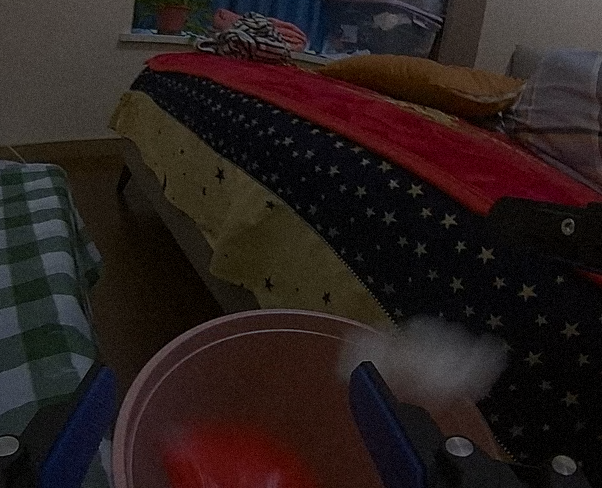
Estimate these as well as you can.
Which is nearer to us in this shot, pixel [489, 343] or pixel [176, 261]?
pixel [489, 343]
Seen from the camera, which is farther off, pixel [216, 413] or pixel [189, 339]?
pixel [216, 413]
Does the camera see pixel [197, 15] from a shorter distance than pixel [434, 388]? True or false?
false
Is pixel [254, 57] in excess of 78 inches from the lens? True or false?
false
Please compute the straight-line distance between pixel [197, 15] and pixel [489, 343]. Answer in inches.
~76.1 inches
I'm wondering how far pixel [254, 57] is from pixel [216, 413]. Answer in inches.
~32.1 inches
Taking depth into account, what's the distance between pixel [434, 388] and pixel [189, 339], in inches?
~7.5 inches
